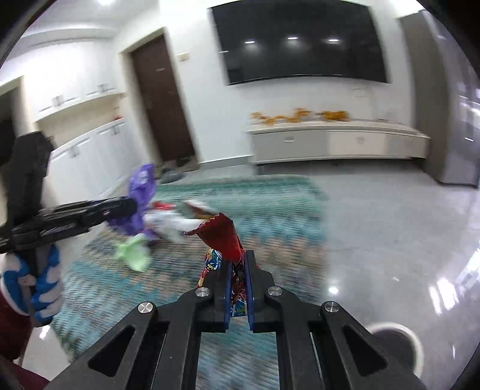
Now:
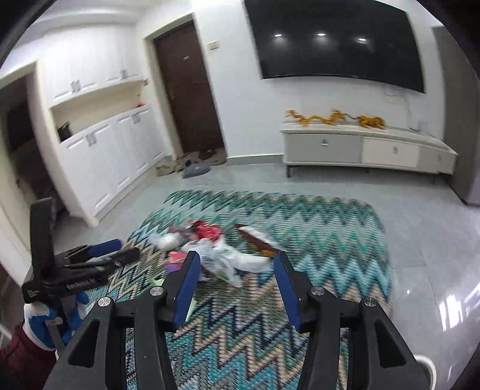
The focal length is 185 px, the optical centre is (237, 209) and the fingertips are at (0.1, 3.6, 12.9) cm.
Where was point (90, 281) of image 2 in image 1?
[69, 226]
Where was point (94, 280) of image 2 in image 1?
[75, 225]
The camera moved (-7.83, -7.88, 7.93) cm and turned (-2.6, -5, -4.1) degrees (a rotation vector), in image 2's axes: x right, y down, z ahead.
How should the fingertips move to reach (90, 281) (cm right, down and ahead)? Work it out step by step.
Match in image 1: (69, 226)
Lens distortion: too large to triangulate
Depth ≈ 13.2 cm
Right of the camera ≈ -14.8 cm
Down from the camera ≈ 7.4 cm
From the fingertips = (right, down, depth) - fingertips = (-14.8, 7.4, 13.2) - (0.1, 3.6, 12.9) = (-14.9, 3.8, 0.3) cm
Between the fingers? no
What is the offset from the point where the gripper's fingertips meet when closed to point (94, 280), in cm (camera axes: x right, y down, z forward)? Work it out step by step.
Match in image 1: (75, 225)
Lens distortion: too large to triangulate
Depth ≈ 13.5 cm
Right of the camera ≈ -14.4 cm
Down from the camera ≈ 7.3 cm
From the fingertips = (right, down, depth) - fingertips = (-14.4, 7.3, 13.5) - (0.1, 3.6, 12.9) = (-14.5, 3.7, 0.6) cm
Between the fingers? no
